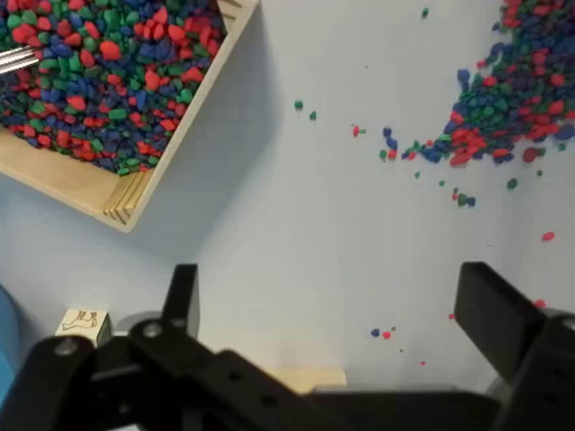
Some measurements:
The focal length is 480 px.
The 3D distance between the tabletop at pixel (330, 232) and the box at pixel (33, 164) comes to 0.187 m.
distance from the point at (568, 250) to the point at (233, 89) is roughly 0.246 m
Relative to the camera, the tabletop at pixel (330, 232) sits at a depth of 0.329 m.
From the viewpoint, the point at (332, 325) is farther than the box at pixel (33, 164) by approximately 0.126 m.
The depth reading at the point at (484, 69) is 0.279 m.
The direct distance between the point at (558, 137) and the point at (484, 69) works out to 0.063 m.
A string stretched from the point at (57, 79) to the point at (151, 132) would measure 0.054 m.
